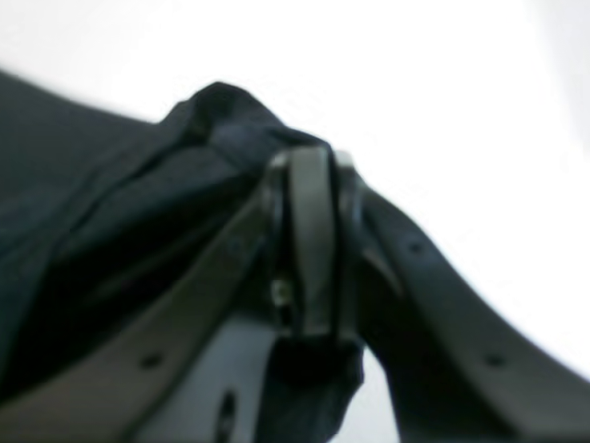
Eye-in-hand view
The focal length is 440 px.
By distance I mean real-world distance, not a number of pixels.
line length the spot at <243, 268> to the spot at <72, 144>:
186 mm.
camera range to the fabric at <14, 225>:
213 mm.
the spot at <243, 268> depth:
81 mm.
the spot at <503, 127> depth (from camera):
232 mm.
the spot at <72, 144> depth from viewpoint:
230 mm.
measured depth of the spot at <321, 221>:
99 mm.
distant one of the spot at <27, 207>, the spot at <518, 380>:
The spot at <27, 207>.
